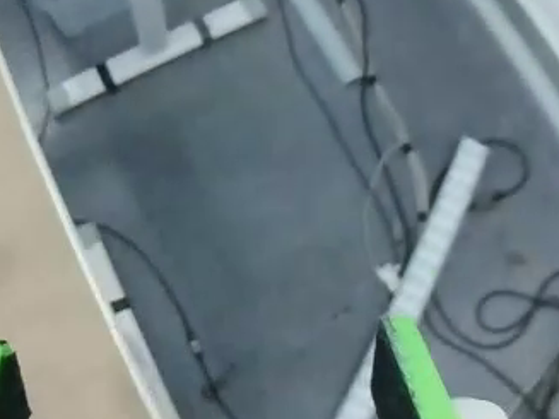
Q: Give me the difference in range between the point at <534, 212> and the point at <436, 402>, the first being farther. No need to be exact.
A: 1.3 meters
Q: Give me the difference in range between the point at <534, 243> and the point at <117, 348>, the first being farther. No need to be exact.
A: 1.1 meters
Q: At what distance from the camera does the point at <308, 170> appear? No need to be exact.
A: 1.4 meters
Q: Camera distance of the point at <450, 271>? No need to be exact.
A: 1.4 meters
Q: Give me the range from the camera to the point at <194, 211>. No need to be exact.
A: 1.3 meters
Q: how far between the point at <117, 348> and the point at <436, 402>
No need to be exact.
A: 0.2 meters
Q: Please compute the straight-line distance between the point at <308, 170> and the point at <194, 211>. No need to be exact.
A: 0.3 meters
